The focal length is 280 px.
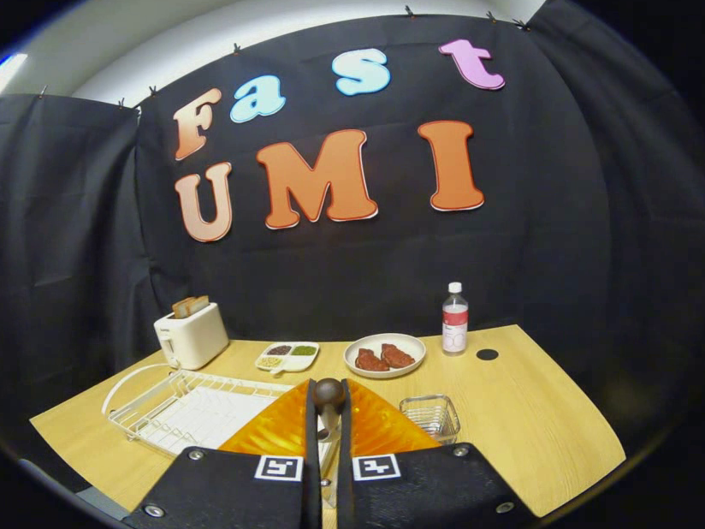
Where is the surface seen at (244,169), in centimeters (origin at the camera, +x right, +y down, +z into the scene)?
(-35.1, -36.1, 82.8)

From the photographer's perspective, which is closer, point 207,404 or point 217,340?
point 207,404

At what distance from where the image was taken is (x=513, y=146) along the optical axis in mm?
649

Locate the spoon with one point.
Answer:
(328, 399)

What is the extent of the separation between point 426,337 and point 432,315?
0.326 feet

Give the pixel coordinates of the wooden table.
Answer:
(541, 425)

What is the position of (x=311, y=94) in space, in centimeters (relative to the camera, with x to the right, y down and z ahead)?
(-11.9, -63.2, 74.3)

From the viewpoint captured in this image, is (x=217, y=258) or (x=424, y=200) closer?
(x=424, y=200)

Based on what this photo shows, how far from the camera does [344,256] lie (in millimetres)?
805

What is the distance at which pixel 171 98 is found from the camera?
2.787 feet

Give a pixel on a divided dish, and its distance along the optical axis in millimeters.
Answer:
(287, 357), 654 millimeters

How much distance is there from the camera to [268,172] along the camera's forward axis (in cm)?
81.3

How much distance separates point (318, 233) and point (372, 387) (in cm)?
50.8

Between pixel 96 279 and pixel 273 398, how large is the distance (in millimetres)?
868

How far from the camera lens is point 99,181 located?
73.2cm

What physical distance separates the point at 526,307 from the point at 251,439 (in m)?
0.849

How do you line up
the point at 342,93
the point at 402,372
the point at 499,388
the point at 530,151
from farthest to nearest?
the point at 342,93 → the point at 530,151 → the point at 402,372 → the point at 499,388

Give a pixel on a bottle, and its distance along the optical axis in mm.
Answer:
(454,317), 578 mm

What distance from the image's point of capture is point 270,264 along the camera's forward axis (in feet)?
2.816

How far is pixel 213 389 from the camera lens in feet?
1.608

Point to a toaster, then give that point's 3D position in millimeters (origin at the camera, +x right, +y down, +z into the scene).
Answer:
(191, 334), at (-395, 199, 590)

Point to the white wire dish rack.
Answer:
(181,409)

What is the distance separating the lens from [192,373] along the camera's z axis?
46.3 cm
